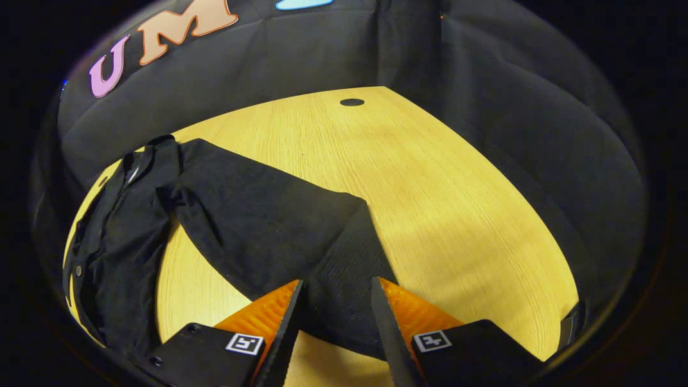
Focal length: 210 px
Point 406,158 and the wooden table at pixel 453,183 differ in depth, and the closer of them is the wooden table at pixel 453,183.
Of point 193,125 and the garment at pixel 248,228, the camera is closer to the garment at pixel 248,228.
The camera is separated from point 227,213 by 21.1cm.
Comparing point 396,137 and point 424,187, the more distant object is point 396,137.
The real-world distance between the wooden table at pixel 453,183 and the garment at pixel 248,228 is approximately 23.9cm.
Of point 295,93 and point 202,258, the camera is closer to point 202,258.
